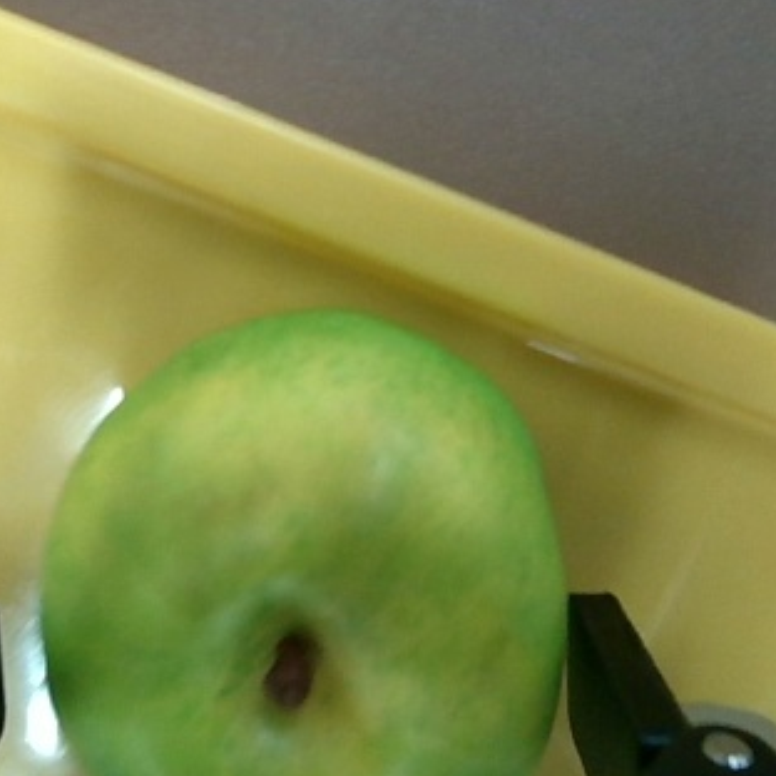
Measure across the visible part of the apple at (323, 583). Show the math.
Physical span: about 7.2 cm
Edge pixels: (43, 583), (563, 583)
Apparent span = 563 - 43 = 520 px
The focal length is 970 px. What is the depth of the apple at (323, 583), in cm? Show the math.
Distance from the camera = focal length * physical span / apparent span = 970 * 7.2 / 520 = 13.4 cm
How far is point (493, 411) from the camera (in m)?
0.139
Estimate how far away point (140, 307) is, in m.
0.178
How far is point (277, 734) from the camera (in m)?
0.128
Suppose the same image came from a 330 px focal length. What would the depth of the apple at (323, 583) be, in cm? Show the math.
Distance from the camera = focal length * physical span / apparent span = 330 * 7.2 / 520 = 4.6 cm
